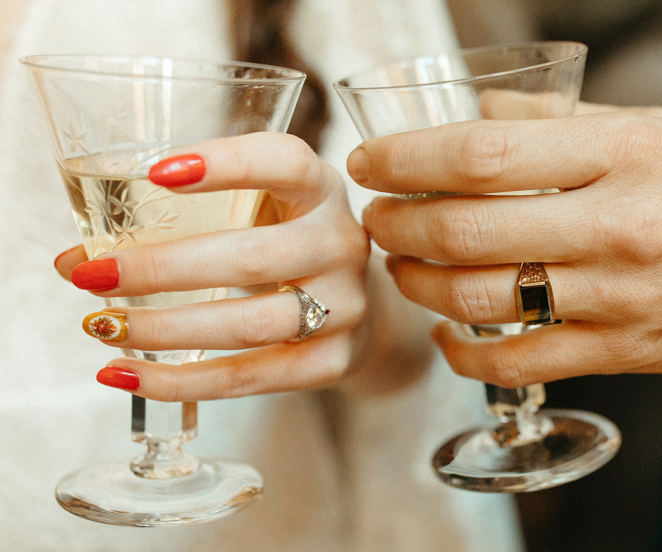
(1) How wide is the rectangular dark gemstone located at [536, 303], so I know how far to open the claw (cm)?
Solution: 0.8 cm
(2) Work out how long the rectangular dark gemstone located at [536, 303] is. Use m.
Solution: 0.012 m
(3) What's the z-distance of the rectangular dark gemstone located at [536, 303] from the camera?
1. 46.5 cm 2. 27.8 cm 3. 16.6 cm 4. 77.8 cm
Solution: 2.
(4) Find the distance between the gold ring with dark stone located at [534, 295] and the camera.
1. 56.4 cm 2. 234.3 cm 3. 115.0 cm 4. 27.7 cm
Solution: 4.
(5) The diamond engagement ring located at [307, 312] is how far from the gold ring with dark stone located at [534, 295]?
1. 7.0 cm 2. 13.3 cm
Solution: 1.
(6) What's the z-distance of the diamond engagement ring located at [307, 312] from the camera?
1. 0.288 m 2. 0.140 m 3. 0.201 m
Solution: 1.
